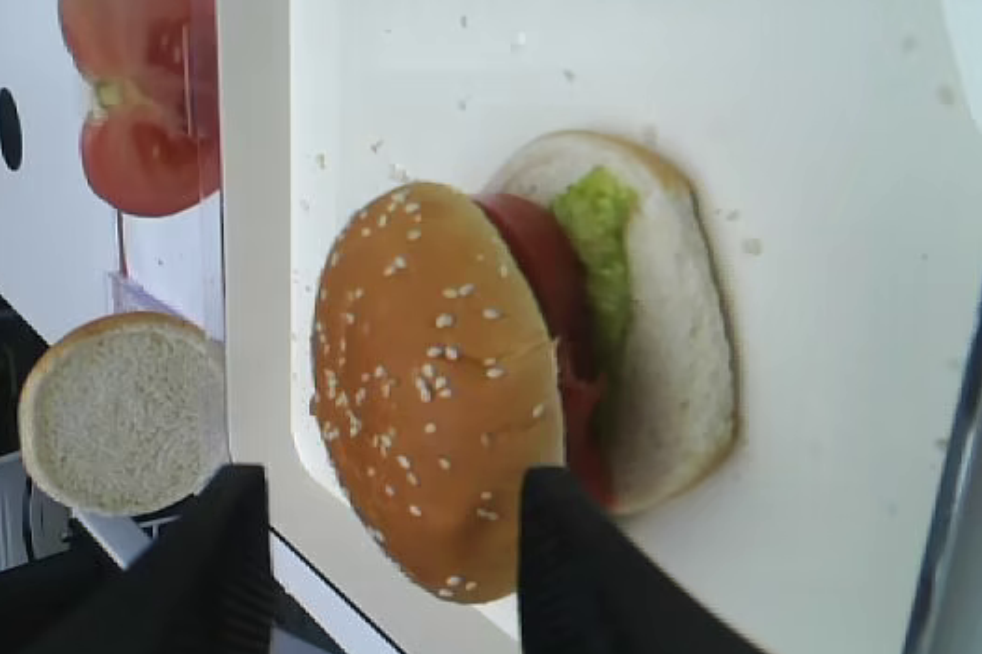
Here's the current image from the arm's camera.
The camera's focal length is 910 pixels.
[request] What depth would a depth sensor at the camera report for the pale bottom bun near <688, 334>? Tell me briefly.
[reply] Depth: 18.9 cm.
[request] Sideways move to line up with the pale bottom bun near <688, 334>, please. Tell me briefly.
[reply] Probably 6.1 cm right.
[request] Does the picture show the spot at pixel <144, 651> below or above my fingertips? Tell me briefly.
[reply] The spot at pixel <144, 651> appears below the fingertips in the picture.
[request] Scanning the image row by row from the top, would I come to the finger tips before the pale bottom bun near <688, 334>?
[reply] No.
